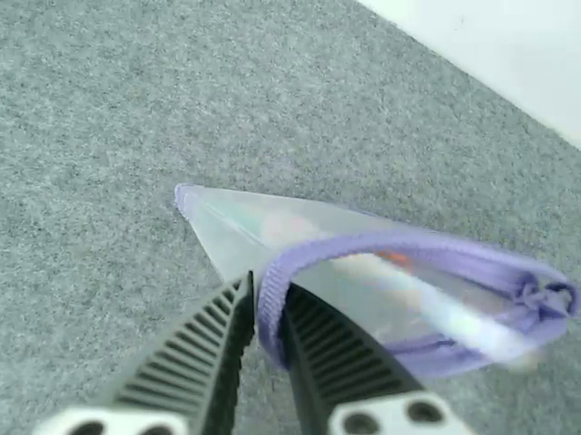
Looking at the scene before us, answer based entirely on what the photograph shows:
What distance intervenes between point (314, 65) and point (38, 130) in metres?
0.228

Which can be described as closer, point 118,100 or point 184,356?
point 184,356

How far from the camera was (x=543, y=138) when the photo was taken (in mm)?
441

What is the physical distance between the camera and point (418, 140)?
1.272ft

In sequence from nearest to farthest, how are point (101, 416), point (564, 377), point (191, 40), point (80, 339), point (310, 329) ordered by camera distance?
point (101, 416) < point (310, 329) < point (80, 339) < point (191, 40) < point (564, 377)

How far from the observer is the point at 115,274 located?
27.8 cm

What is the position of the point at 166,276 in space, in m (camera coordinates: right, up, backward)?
(-0.086, -0.041, -0.287)

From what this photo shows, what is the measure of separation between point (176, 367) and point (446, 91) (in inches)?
15.98

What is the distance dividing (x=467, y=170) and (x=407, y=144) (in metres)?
0.068

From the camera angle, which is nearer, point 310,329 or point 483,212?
point 310,329

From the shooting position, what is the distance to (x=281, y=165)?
337 millimetres

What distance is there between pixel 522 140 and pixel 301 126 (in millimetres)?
246

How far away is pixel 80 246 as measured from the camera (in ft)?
0.902

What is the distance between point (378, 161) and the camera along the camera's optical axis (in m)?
0.368

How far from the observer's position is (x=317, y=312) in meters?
0.113

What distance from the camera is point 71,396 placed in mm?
253

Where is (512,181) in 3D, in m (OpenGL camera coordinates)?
(0.223, 0.036, -0.412)
